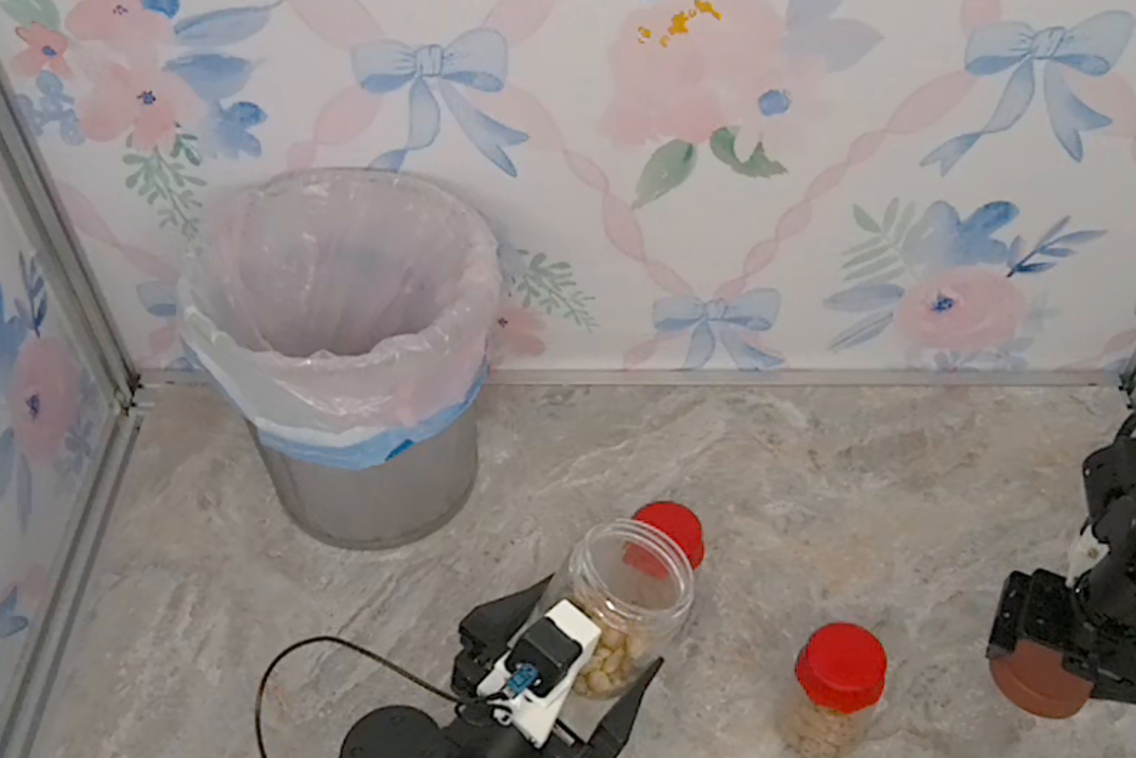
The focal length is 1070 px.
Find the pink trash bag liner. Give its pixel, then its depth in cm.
(347, 315), 106.9 cm
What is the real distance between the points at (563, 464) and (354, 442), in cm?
31.3
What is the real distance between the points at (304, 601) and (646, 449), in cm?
39.7
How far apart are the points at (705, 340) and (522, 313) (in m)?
0.21
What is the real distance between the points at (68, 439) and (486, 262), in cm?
55.2
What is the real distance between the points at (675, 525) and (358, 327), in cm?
38.3
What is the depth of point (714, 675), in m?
1.00
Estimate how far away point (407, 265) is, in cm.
102.8
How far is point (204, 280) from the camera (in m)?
0.94
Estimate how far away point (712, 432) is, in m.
1.19
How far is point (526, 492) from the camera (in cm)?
113.1
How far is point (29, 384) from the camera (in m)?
1.09
